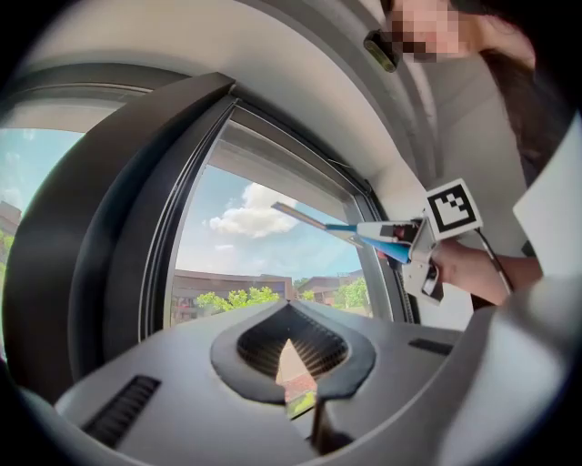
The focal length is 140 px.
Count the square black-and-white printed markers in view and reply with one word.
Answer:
One
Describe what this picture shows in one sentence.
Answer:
A person beside a dark-framed window holds a device with a long, thin tool that has a blue part, with a cloudy blue sky, greenery and buildings visible outside.
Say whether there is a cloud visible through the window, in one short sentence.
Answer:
Yes, there is a white cloud visible through the window.
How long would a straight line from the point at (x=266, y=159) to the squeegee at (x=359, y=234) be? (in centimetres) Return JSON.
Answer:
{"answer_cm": 44.0}
